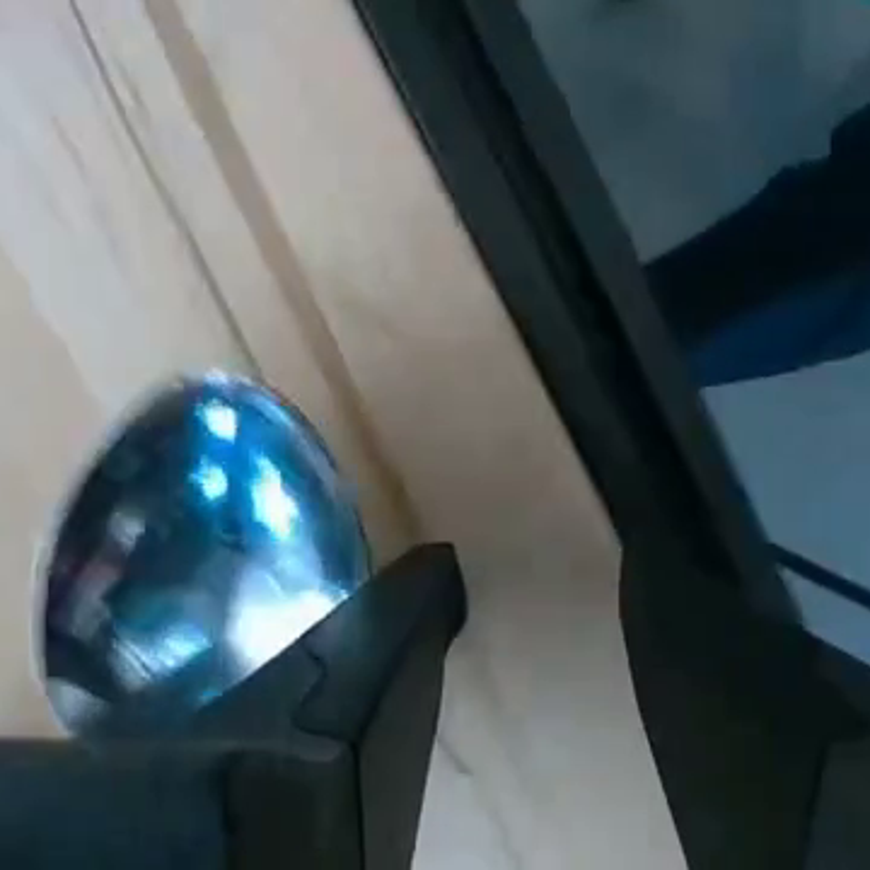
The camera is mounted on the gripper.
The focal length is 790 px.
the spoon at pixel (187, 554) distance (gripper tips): 2 inches
